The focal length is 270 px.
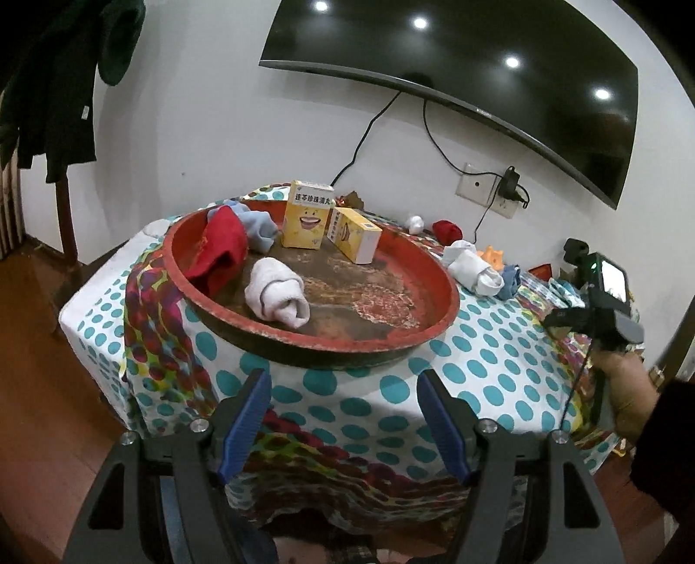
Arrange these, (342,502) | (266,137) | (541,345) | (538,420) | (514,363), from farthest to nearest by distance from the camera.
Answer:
1. (266,137)
2. (342,502)
3. (541,345)
4. (514,363)
5. (538,420)

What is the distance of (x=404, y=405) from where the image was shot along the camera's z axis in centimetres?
18.6

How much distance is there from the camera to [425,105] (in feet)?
1.544

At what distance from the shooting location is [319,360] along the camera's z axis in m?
0.181

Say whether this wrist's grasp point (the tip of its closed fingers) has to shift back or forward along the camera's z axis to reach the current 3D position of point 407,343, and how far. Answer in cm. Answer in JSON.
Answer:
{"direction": "forward", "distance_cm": 4.8}

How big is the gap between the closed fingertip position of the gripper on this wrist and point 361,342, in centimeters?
3.9

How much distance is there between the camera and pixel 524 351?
28.4cm

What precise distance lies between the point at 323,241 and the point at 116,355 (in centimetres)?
36.5

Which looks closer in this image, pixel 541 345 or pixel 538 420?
pixel 538 420

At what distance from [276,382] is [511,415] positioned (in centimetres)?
20.9

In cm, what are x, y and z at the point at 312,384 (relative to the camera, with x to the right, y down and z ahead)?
(-2.3, 6.2, 18.9)

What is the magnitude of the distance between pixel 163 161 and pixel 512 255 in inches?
42.30

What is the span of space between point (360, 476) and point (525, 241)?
27.12 inches

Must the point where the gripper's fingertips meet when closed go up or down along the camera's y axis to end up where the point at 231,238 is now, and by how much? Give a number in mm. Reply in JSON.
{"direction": "up", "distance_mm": 86}

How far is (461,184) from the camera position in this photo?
55.6 centimetres

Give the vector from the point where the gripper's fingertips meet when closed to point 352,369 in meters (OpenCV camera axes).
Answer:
(0.007, 0.018, 0.067)

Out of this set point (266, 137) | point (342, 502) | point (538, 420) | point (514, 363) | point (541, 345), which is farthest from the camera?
point (266, 137)

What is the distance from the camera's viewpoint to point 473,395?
204 millimetres

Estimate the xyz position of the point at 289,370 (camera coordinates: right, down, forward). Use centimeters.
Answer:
(-4.0, 5.2, 18.9)

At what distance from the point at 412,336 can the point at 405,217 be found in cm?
50.8

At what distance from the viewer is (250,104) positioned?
514mm

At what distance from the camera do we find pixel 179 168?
619mm

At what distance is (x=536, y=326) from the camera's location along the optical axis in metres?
0.353

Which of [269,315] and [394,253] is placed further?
[394,253]

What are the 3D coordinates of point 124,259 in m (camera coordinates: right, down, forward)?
(-0.502, -0.093, 0.457)

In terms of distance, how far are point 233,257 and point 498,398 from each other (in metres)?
0.263
